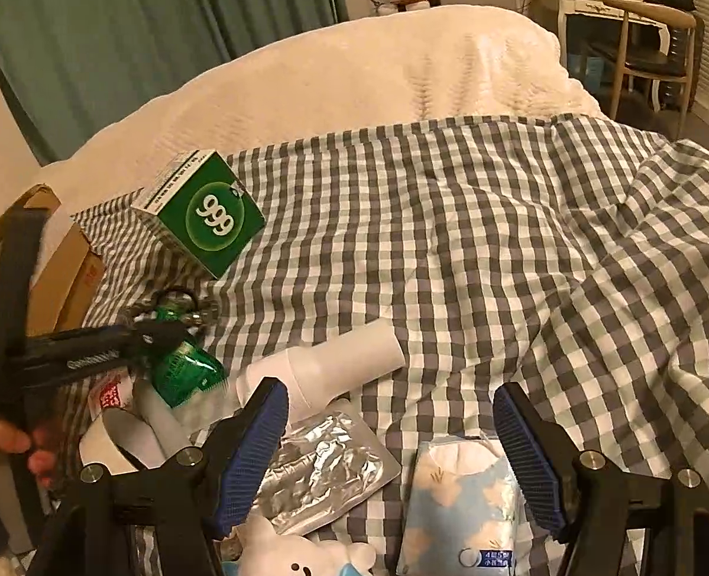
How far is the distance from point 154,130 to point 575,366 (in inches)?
25.61

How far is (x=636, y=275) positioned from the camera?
0.156m

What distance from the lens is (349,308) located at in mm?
241

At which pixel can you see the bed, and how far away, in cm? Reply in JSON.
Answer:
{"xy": [511, 64], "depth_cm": 38.4}

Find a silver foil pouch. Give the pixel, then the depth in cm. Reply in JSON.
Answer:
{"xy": [327, 472], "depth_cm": 16.8}

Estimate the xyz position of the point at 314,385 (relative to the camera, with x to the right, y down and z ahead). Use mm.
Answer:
(-22, 52, 189)

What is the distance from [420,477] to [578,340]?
4.25 inches

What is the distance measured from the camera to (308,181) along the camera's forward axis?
0.344 metres

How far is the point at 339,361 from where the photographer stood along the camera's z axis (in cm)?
19.4

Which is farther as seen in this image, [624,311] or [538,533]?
[624,311]

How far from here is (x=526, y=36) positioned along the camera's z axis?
17.02 inches

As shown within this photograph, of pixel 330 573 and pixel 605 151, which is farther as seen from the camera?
pixel 605 151

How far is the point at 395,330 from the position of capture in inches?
8.98

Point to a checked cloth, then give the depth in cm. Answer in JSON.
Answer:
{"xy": [511, 248], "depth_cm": 23.9}

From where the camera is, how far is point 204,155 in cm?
26.4

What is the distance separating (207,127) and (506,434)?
1.679ft

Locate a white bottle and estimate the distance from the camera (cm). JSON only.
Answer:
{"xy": [333, 360], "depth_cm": 19.5}

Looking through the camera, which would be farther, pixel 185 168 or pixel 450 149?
pixel 450 149

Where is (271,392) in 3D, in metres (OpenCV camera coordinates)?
(-0.026, 0.032, 0.106)

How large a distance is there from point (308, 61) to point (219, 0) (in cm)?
205.5

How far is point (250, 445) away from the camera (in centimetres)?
8.7
